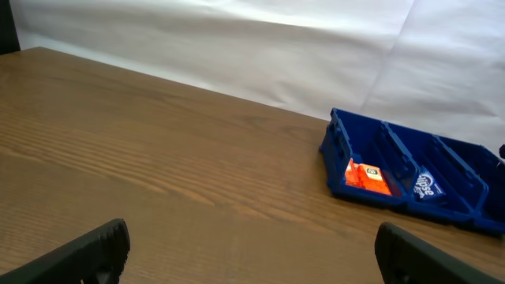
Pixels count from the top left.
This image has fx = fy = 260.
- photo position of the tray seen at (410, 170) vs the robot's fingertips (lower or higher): higher
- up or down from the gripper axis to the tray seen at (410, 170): down
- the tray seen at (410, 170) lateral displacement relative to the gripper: 21 cm right
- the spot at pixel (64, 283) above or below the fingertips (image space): below
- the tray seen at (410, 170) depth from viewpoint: 35 cm
